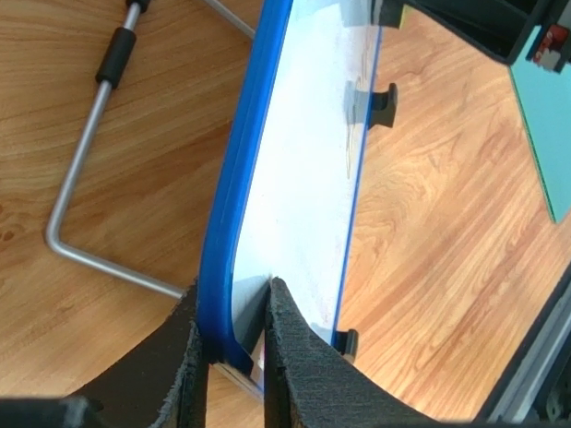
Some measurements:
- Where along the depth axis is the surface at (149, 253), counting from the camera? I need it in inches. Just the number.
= 10.4
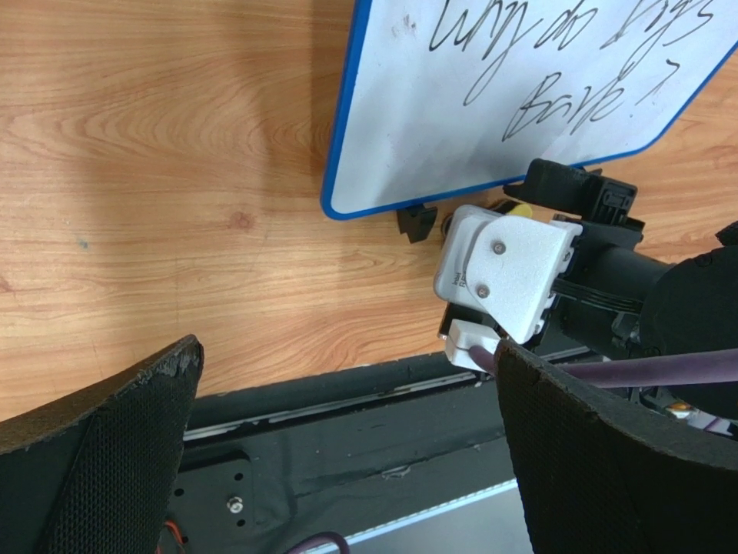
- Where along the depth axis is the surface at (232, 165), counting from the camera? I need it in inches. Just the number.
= 11.5
